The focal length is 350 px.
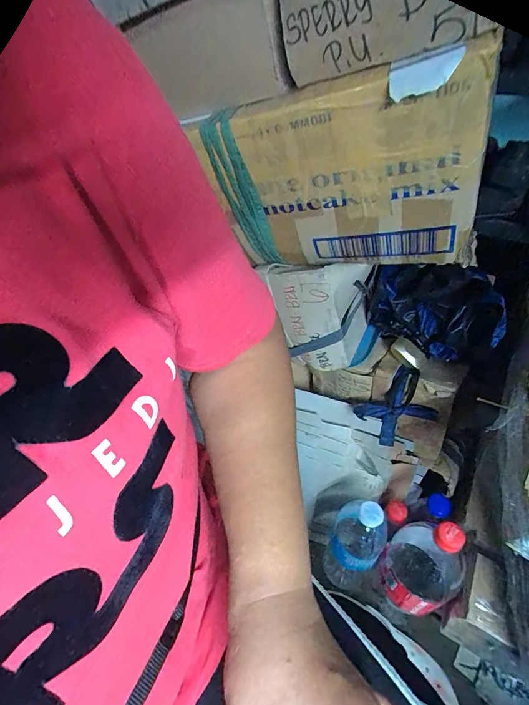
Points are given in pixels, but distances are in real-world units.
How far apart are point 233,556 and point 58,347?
0.16 metres

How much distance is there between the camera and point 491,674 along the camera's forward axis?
532 millimetres

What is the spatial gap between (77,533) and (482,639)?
55.8 centimetres

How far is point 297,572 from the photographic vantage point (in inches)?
8.03

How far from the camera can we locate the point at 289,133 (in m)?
0.35

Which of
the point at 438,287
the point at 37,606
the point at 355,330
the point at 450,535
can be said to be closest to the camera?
the point at 37,606

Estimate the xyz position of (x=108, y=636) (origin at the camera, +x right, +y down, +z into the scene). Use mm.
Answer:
(-63, 116, 142)

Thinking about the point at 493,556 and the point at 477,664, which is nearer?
the point at 493,556

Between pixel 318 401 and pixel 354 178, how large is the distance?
32.8 centimetres

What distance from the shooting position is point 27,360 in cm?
12.3

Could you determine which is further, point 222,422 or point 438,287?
point 438,287

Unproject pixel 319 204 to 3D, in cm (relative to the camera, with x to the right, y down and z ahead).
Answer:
(6.2, -16.8, 39.7)

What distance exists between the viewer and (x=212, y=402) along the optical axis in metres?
0.26

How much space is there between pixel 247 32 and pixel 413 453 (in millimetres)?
575

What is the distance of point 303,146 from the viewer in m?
0.35

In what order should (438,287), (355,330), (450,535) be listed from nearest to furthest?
(450,535), (438,287), (355,330)

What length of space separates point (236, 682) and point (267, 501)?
0.279ft

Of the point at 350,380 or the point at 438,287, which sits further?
the point at 350,380

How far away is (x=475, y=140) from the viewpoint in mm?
305

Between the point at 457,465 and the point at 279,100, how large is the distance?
21.40 inches

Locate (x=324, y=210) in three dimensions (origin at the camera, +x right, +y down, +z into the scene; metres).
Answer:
(0.069, -0.163, 0.401)

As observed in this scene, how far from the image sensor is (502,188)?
62.6 centimetres

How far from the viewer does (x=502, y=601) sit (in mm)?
430
